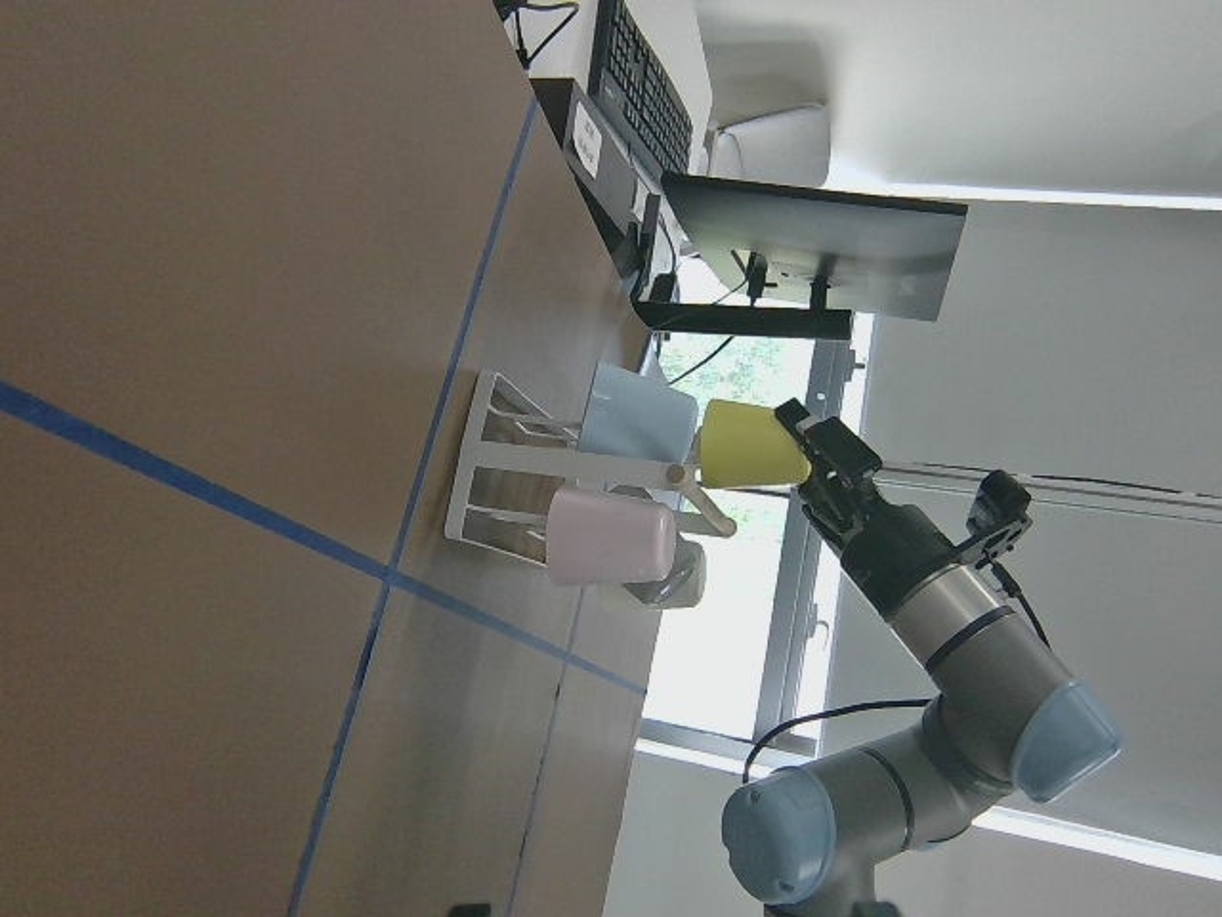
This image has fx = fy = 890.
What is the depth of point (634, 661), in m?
1.228
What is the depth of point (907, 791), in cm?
58.0
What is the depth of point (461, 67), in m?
0.600
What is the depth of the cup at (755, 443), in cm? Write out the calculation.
Actual size ≈ 6.6 cm
Edge pixels: (755, 405), (755, 486)
Size in the image = 486 − 405 = 81 px
Distance from the camera = focal length × actual size / size in the image = 890 × 6.6 / 81 = 72.5 cm
